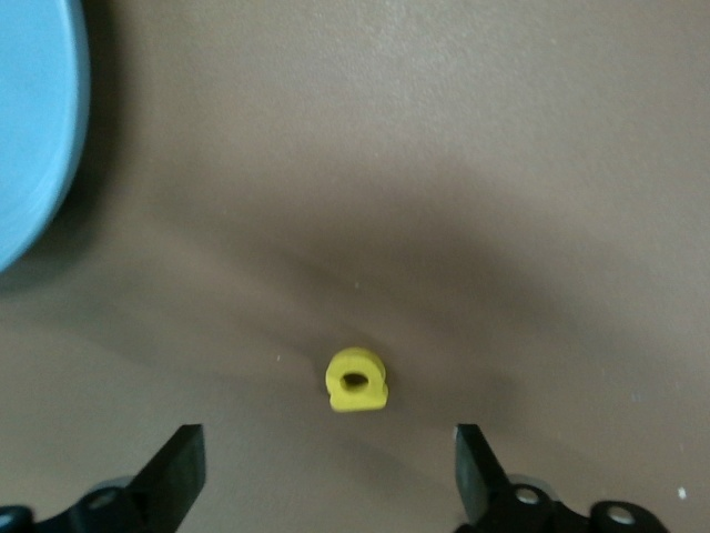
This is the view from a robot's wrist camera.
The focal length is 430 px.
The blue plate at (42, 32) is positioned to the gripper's left.
